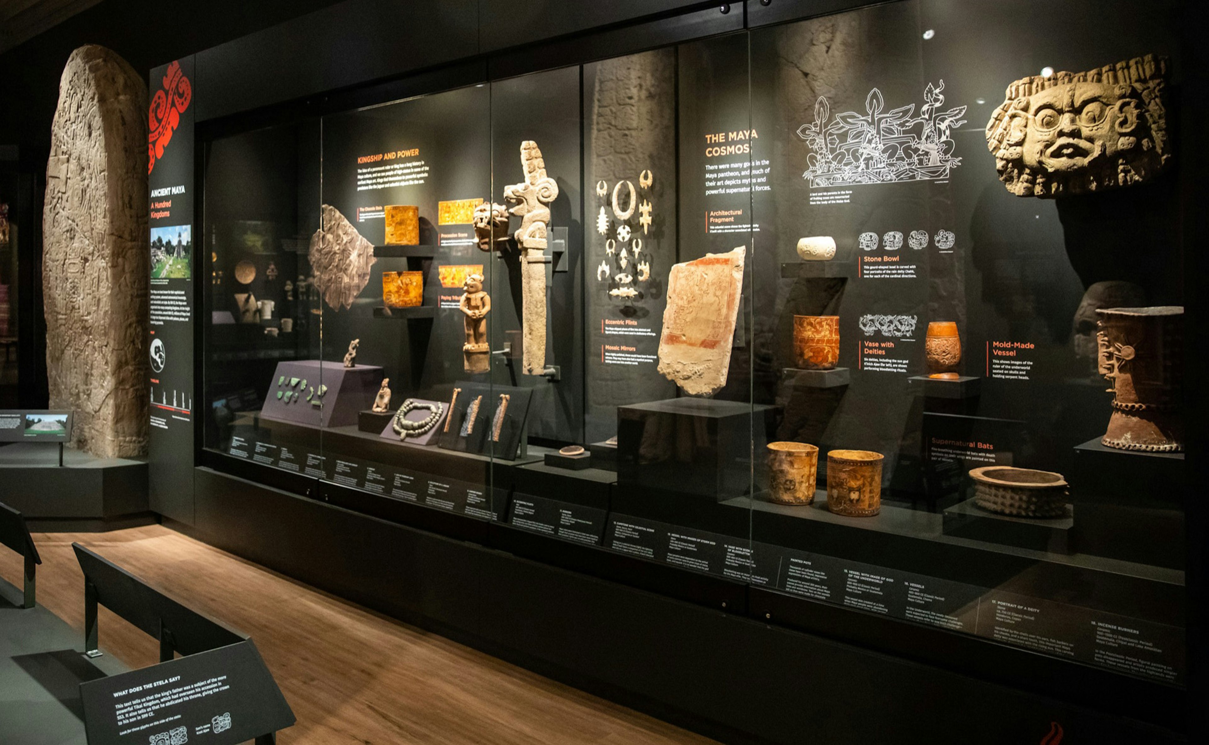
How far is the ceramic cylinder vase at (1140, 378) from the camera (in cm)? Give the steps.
Edges: (1140, 307), (1140, 451)
Physical size ≈ 36.3 cm
Apparent size = 451 − 307 = 144 px
Focal length ≈ 910 px
Distance from the camera = focal length × physical size ÷ apparent size = 910 × 36.3 ÷ 144 = 229.4 cm
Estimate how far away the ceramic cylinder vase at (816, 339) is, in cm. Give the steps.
Edges: (816, 316), (816, 369)
Physical size ≈ 17.0 cm
Apparent size = 369 − 316 = 53 px
Distance from the camera = focal length × physical size ÷ apparent size = 910 × 17.0 ÷ 53 = 291.9 cm
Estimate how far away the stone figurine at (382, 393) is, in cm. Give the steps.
Edges: (389, 379), (378, 413)
Physical size ≈ 18.0 cm
Apparent size = √((389 − 378)² + (413 − 379)²) = 36 px
Distance from the camera = focal length × physical size ÷ apparent size = 910 × 18.0 ÷ 36 = 455.0 cm
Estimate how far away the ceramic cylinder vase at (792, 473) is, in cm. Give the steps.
Edges: (792, 441), (792, 505)
Physical size ≈ 20.4 cm
Apparent size = 505 − 441 = 64 px
Distance from the camera = focal length × physical size ÷ apparent size = 910 × 20.4 ÷ 64 = 290.1 cm
